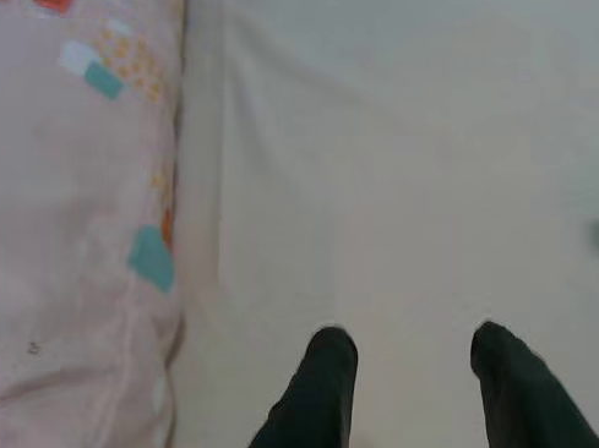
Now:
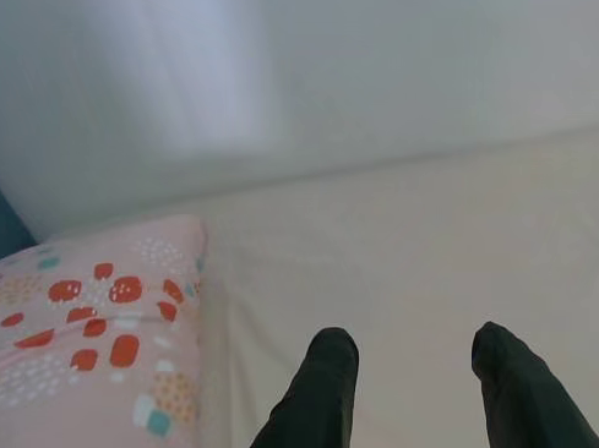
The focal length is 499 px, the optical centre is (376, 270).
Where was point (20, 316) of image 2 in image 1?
out of view
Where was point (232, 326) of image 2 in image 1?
[229, 42]
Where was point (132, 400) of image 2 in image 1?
[62, 44]
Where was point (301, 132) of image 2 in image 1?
out of view
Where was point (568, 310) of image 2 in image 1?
out of view
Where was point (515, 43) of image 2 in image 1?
out of view
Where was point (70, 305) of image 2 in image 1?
out of view
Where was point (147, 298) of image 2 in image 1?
out of view
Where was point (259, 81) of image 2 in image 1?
out of view
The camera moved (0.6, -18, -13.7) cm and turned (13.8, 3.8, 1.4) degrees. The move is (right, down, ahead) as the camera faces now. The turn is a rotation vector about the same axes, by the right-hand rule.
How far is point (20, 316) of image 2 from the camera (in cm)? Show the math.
In image 1: out of view, so can't triangulate
Estimated depth ≈ 51.1 cm
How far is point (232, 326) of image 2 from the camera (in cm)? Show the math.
In image 1: (229, 42)
Lens distortion: small
Without the rotation = (229, 42) rotated by (-13.8, -3.8, -1.4) degrees = (201, 176)
Disparity in y = 176 - 326 = -150 px
Pixels from centre = 176 - 270 = -94 px
Depth = (focal length * move down - pixels from centre * move ahead) / disparity = (499 * (-18) - (-94) * (-13.7)) / (-150) = (-8982 - 1287.8) / (-150) = -10269.8 / (-150) = 68.5 cm
